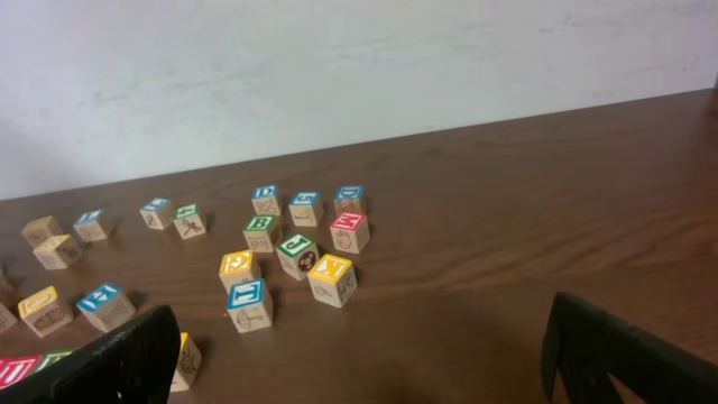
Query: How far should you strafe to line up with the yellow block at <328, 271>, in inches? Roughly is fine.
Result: 1 in to the left
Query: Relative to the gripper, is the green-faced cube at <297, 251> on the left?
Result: Yes
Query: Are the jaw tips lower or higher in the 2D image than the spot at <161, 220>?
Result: Lower
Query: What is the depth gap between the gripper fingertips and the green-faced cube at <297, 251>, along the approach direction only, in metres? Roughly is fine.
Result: About 0.22 m
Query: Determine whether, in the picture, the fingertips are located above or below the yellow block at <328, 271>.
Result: Below
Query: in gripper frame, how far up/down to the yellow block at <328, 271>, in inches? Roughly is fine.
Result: 5 in down
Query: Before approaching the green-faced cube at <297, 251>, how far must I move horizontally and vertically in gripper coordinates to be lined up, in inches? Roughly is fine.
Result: 2 in to the left, 5 in down
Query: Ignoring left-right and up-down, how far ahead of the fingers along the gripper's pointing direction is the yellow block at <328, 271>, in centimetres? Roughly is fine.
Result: About 19 cm
